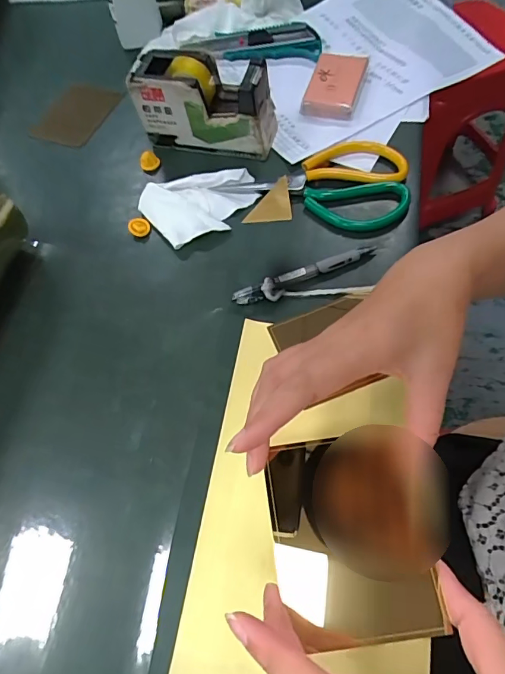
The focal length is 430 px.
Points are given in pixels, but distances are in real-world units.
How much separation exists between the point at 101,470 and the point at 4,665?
129 millimetres

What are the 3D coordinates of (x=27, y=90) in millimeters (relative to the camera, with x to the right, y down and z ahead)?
(-256, -281, 488)

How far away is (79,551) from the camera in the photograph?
30.5 cm

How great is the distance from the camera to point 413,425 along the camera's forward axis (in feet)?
0.77

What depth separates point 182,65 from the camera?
39.7 cm

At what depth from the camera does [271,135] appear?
0.45 meters

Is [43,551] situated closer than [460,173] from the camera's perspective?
Yes

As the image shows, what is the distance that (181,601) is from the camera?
0.29m

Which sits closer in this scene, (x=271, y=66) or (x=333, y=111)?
(x=333, y=111)

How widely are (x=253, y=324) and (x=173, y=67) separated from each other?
25.4 cm

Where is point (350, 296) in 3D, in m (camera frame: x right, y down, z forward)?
(0.085, -0.036, 0.374)

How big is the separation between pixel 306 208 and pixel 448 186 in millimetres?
1093

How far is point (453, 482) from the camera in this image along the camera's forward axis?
0.44 meters

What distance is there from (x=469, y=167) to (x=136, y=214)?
123.2 centimetres

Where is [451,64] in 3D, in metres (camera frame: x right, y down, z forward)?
(0.225, -0.308, 0.484)

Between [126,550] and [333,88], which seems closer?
[126,550]

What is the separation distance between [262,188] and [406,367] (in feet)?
0.87

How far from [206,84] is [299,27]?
17.6 centimetres

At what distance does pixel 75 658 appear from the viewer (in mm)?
276

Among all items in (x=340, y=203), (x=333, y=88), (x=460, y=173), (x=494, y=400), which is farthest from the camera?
(x=460, y=173)

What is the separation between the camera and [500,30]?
2.561 feet

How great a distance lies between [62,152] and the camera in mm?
482

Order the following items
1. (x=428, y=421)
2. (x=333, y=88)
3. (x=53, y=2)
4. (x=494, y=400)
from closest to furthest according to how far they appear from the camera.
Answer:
(x=428, y=421), (x=333, y=88), (x=53, y=2), (x=494, y=400)
